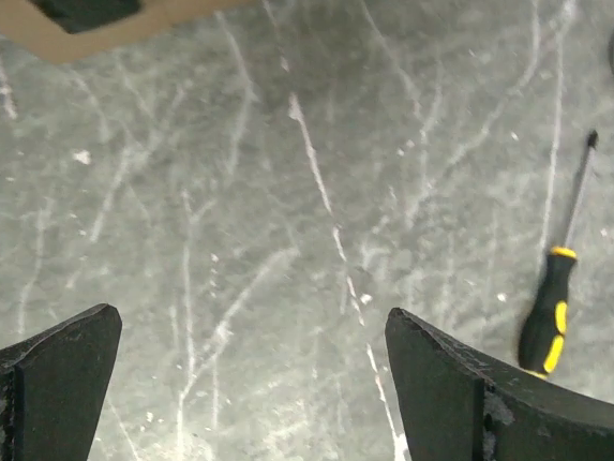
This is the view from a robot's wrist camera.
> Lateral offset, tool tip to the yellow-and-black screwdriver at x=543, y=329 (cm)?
It comes to 21.6 centimeters to the right.
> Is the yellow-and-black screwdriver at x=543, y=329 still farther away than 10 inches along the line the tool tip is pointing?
nope
